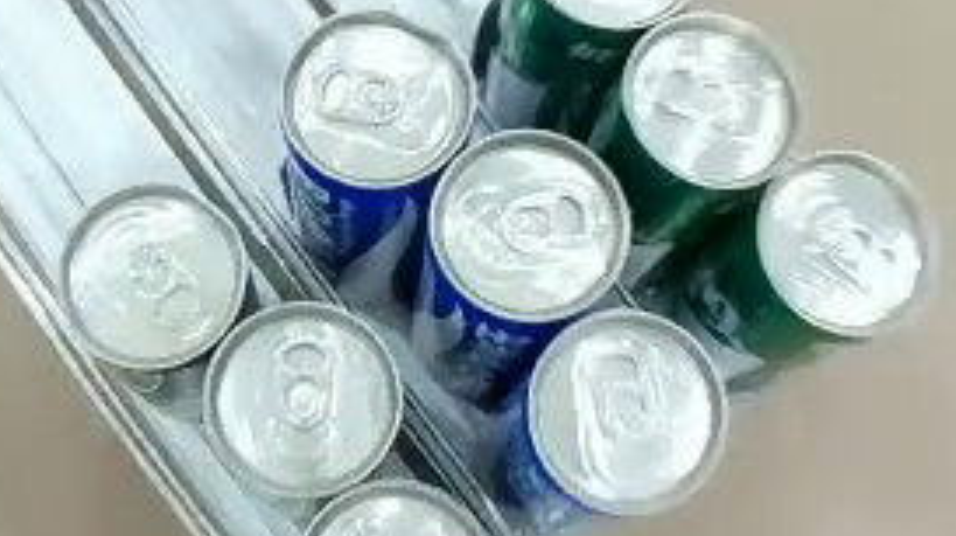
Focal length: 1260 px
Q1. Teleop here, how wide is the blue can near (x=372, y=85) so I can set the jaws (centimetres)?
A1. It's about 4.7 centimetres across.

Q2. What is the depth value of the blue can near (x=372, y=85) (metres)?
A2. Roughly 0.331 metres from the viewpoint.

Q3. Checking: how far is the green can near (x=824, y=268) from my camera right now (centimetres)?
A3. The green can near (x=824, y=268) sits about 32.4 centimetres away.

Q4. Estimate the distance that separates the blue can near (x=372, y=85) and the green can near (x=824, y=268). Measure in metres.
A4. ~0.129 metres

